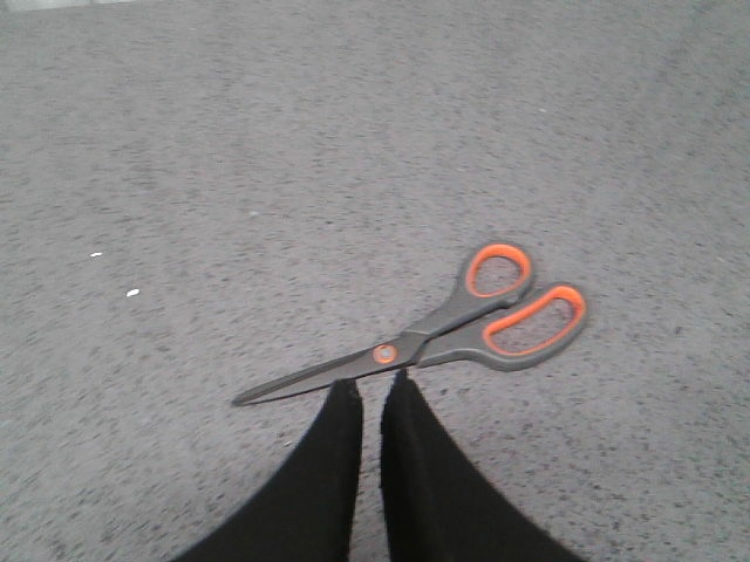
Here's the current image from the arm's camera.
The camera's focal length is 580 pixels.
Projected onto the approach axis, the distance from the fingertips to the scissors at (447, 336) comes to 181 millimetres.
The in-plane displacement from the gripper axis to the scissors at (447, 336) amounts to 42 millimetres right and 78 millimetres down.
